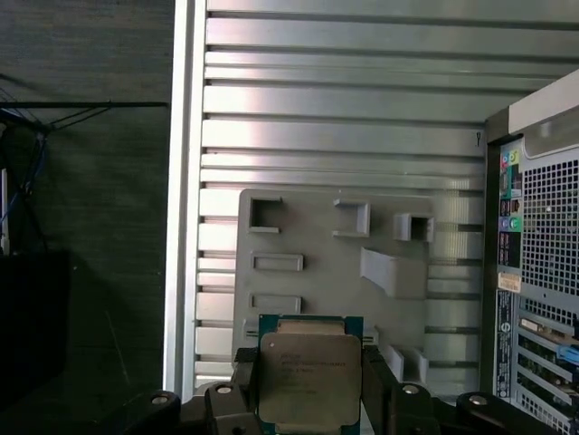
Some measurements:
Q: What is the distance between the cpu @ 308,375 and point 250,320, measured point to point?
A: 0.262 m
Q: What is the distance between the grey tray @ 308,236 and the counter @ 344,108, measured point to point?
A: 0.153 m
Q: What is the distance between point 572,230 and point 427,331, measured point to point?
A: 0.186 m
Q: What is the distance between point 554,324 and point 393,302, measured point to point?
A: 0.149 m
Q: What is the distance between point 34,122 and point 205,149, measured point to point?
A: 1.021 m
